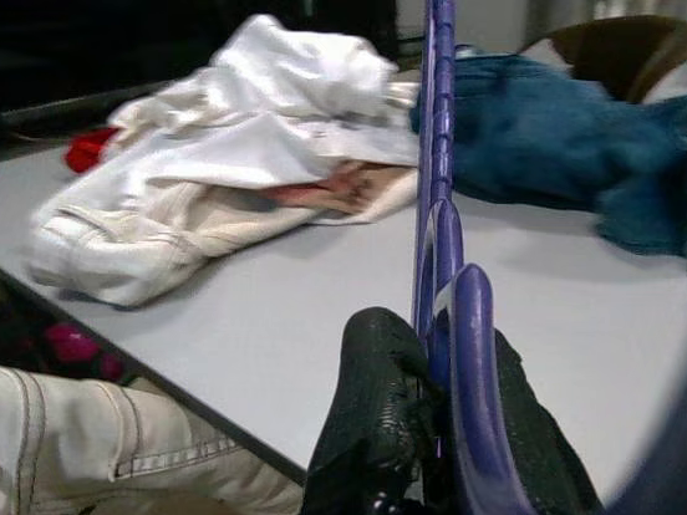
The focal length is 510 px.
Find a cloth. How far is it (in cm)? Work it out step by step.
Pixel: (289, 105)
Edges: (33, 218), (414, 83)
Size in pixels = √((414 − 33)² + (218 − 83)²) = 404 px
Physical size ≈ 36.7 cm
Depth = focal length × physical size ÷ size in pixels = 510 × 36.7 ÷ 404 = 46.3 cm
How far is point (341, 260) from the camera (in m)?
0.394
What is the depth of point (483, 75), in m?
0.430
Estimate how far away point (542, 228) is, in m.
0.408
